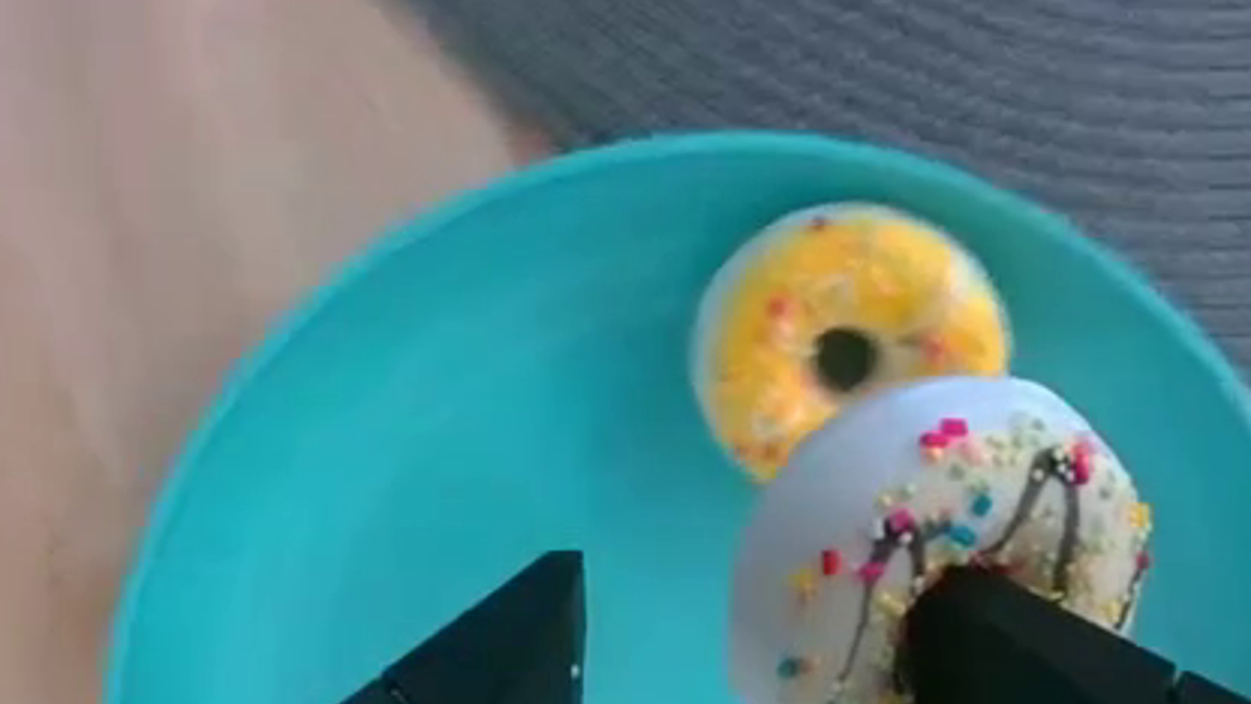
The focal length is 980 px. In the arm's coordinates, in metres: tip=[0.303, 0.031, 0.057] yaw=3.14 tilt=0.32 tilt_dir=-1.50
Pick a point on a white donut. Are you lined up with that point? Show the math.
White donut: pixel (876, 552)
Where the gripper would land: (769, 601)
Gap right in the picture ~ 0.009 m
Gap up in the picture ~ 0.008 m
Picture right, in the arm's axes = (cos(yaw), sin(yaw)) = (cos(3.14), sin(3.14)) = (-1.000, 0.002)
Picture up, in the arm's axes = (-sin(yaw), cos(yaw)) = (-0.002, -1.000)
Move = gap right * picture right + gap up * picture up = 0.009 * (-1.000, 0.002) + 0.008 * (-0.002, -1.000) = (-0.009, -0.008) m
New position = tip + move = (0.303, 0.031) + (-0.009, -0.008) = (0.294, 0.023) m
Distance to move = sqrt((-0.009)**2 + (-0.008)**2) = 0.012 m
Lined up (within 0.02 m)? 0.012 < 0.02, so yes
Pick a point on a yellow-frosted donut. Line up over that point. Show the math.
Yellow-frosted donut: pixel (846, 338)
Where the gripper would land: (769, 601)
Gap right in the picture ~ 0.015 m
Gap up in the picture ~ 0.032 m
Picture right, in the arm's axes = (cos(yaw), sin(yaw)) = (cos(3.14), sin(3.14)) = (-1.000, 0.002)
Picture up, in the arm's axes = (-sin(yaw), cos(yaw)) = (-0.002, -1.000)
Move = gap right * picture right + gap up * picture up = 0.015 * (-1.000, 0.002) + 0.032 * (-0.002, -1.000) = (-0.015, -0.032) m
New position = tip + move = (0.303, 0.031) + (-0.015, -0.032) = (0.288, -0.001) m
Distance to move = sqrt((-0.015)**2 + (-0.032)**2) = 0.035 m
Lined up already (within 0.02 m)? 0.035 >= 0.02, so no
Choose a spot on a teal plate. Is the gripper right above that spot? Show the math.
Teal plate: pixel (410, 473)
Where the gripper would land: (769, 601)
Gap right in the picture ~ -0.056 m
Gap up in the picture ~ 0.010 m
Picture right, in the arm's axes = (cos(yaw), sin(yaw)) = (cos(3.14), sin(3.14)) = (-1.000, 0.002)
Picture up, in the arm's axes = (-sin(yaw), cos(yaw)) = (-0.002, -1.000)
Move = gap right * picture right + gap up * picture up = -0.056 * (-1.000, 0.002) + 0.010 * (-0.002, -1.000) = (0.056, -0.010) m
New position = tip + move = (0.303, 0.031) + (0.056, -0.010) = (0.359, 0.021) m
Distance to move = sqrt(0.056**2 + (-0.010)**2) = 0.057 m
Lined up (within 0.02 m)? 0.057 >= 0.02, so no
